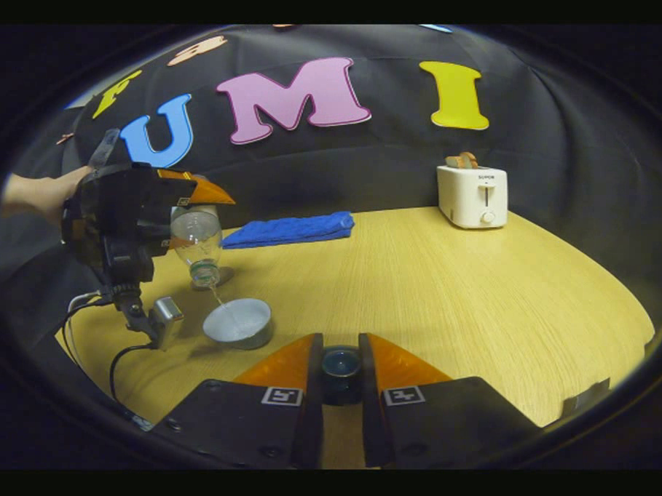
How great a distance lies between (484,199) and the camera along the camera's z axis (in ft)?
1.392

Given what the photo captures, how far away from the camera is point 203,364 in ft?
0.743

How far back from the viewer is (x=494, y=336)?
7.73 inches

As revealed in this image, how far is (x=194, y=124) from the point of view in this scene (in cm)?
53.4

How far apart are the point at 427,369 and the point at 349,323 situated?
194 millimetres

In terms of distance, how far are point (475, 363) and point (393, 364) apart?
0.150m

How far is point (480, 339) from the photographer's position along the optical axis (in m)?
0.200

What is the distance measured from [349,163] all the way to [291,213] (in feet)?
0.819

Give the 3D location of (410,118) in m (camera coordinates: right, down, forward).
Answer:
(0.216, -0.414, 0.528)

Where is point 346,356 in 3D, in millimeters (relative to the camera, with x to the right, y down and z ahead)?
(8, 68, 115)

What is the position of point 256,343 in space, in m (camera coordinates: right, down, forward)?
(-0.089, 0.127, 0.244)

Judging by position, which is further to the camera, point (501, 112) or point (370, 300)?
point (501, 112)

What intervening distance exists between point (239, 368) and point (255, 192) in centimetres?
59.3

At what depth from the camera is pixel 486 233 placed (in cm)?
44.7

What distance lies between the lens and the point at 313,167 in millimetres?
631

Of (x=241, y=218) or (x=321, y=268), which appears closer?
(x=321, y=268)

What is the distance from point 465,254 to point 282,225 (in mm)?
487

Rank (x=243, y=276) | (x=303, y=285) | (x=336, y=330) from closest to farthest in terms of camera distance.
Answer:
(x=336, y=330) < (x=303, y=285) < (x=243, y=276)

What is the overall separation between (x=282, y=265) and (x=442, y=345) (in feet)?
1.133

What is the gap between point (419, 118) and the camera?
52.6 centimetres

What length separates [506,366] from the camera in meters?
0.153

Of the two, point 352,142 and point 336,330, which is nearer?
point 336,330

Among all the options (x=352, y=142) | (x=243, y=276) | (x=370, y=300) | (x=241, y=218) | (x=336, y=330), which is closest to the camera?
(x=336, y=330)
